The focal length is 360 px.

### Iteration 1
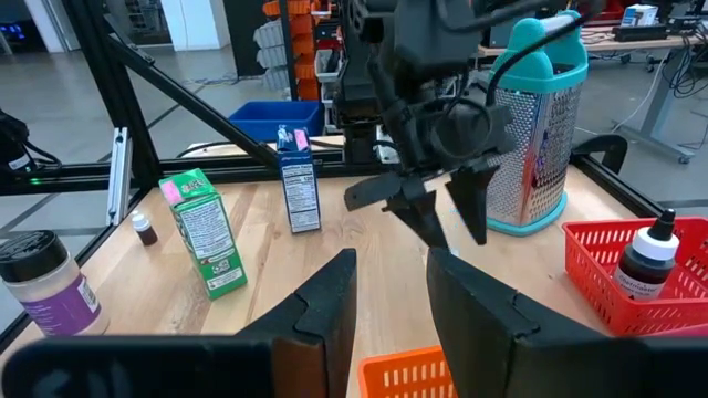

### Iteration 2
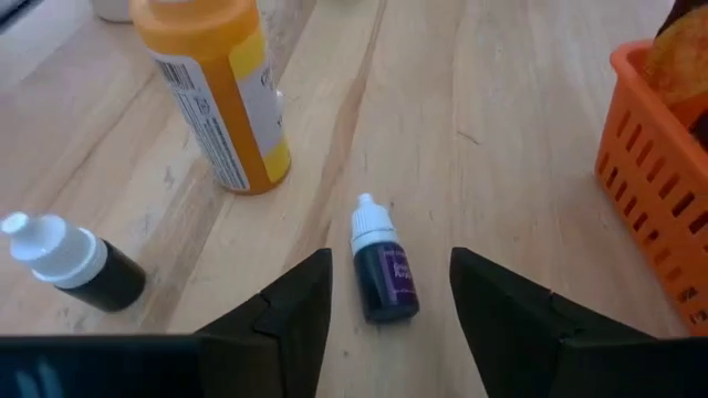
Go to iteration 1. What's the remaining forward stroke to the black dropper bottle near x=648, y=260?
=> around 157 mm
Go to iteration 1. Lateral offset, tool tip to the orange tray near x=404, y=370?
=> right: 23 mm
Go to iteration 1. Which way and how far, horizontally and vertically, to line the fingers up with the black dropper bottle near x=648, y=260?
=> right: 227 mm, down: 91 mm
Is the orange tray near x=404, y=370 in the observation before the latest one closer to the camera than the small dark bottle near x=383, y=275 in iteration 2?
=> no
